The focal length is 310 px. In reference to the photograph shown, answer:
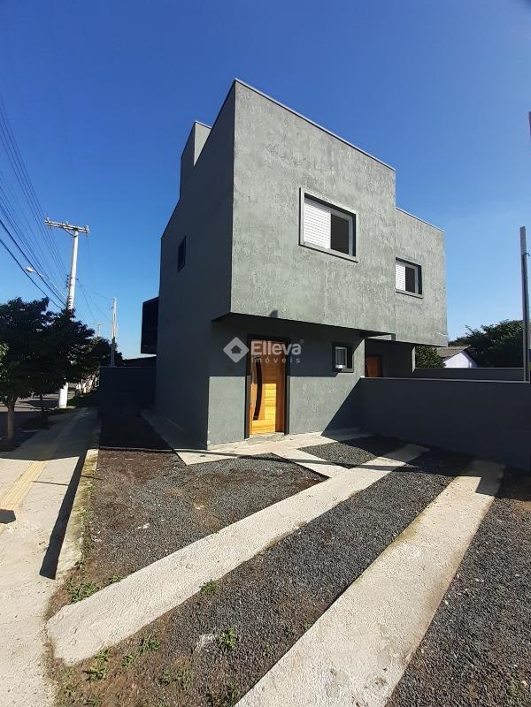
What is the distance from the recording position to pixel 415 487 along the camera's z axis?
4773mm

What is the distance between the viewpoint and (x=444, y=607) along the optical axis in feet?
7.73

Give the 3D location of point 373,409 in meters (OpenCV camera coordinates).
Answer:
(2.96, 1.55, 8.68)

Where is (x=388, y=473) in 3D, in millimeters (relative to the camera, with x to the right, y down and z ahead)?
(2123, 2062, 5414)

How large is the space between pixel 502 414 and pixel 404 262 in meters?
7.04

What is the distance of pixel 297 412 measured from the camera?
7.91m

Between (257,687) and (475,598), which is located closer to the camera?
(257,687)

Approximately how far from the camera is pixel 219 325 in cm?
713

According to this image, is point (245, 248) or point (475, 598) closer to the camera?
point (475, 598)

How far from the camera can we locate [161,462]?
6.09 meters

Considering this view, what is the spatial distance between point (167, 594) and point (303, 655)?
1.14 metres

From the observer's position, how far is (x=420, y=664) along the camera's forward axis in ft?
6.21

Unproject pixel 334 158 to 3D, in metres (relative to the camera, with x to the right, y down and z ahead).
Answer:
(1.73, -4.86, 7.84)

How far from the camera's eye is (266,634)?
6.87ft

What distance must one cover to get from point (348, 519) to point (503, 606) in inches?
62.4

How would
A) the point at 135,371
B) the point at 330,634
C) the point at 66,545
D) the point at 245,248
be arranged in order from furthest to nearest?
the point at 135,371 → the point at 245,248 → the point at 66,545 → the point at 330,634

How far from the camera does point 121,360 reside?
30.1 meters

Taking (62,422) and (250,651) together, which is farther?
(62,422)

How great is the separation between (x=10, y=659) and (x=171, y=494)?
2617 millimetres

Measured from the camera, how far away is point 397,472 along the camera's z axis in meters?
5.46

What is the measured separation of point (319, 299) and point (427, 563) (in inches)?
217

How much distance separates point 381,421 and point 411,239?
23.8ft

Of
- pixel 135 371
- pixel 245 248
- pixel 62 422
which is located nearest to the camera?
pixel 245 248
